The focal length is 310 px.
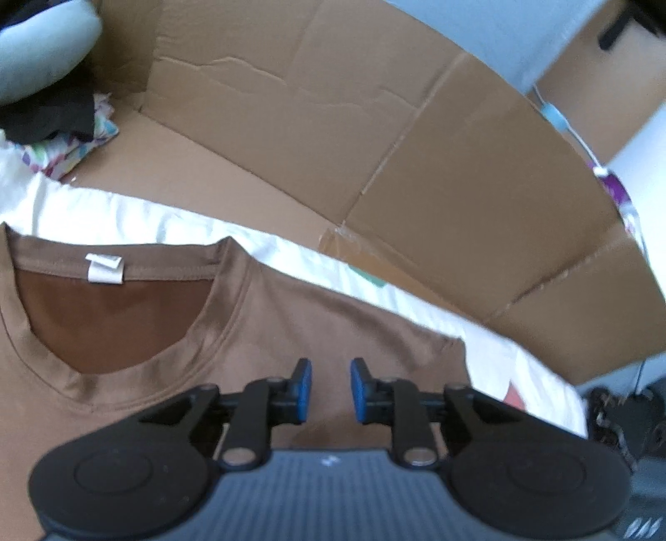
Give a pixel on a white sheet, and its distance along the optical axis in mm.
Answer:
(137,217), 186 mm

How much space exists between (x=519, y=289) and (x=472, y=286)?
5.3 centimetres

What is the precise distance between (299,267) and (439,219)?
13.9 centimetres

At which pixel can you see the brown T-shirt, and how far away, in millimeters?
(291, 333), 188 millimeters

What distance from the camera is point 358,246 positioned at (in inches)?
11.57

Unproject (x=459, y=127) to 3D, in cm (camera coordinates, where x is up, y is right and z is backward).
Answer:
(12.6, 9.9, -20.3)

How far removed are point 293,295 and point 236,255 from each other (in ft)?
0.148

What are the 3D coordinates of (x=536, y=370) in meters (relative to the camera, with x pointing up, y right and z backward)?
(-0.093, 0.233, -0.290)

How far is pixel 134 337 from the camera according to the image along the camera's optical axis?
143mm

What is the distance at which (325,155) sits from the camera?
24.1 centimetres

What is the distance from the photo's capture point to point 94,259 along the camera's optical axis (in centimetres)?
14.1

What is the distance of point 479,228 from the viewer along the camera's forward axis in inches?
10.29

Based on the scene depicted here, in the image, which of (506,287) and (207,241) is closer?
(207,241)

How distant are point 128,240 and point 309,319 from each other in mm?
134

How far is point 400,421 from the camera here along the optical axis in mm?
73

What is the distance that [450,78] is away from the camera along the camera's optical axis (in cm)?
17.1

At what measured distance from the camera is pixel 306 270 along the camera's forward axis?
0.758 feet

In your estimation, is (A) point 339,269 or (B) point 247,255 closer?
(B) point 247,255

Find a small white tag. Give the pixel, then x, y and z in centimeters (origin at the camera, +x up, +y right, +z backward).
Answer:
(105, 270), at (1.1, -13.4, -14.6)

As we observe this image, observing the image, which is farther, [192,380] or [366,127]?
[366,127]
